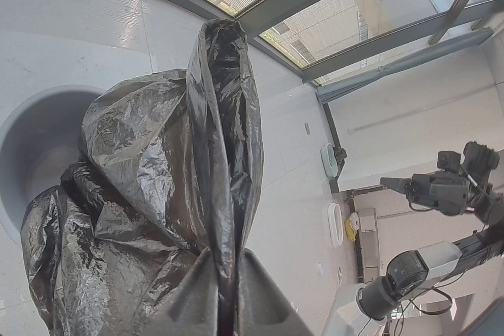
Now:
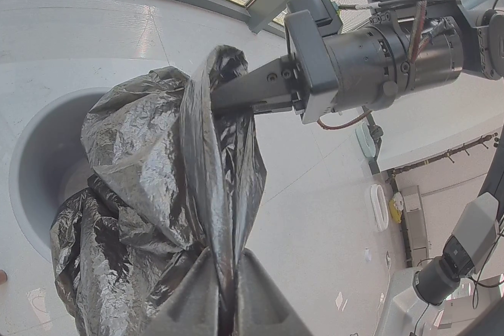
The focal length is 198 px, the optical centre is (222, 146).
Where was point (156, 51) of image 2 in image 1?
[140, 49]
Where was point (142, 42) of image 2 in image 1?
[127, 37]
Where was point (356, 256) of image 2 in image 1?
[309, 268]
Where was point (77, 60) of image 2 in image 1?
[60, 45]
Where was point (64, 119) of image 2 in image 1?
[44, 111]
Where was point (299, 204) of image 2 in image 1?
[258, 214]
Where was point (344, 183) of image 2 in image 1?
[304, 198]
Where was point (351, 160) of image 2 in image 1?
[312, 177]
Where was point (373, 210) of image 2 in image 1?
[329, 227]
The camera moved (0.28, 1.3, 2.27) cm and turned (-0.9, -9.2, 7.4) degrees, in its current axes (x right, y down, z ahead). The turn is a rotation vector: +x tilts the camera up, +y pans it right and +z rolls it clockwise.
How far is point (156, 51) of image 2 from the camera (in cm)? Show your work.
Same point in image 1: (140, 49)
Lens distortion: too large to triangulate
Estimated depth ≈ 61.0 cm
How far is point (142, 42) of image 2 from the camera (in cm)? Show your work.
Same point in image 1: (127, 37)
Lens distortion: too large to triangulate
Estimated depth ≈ 58.4 cm
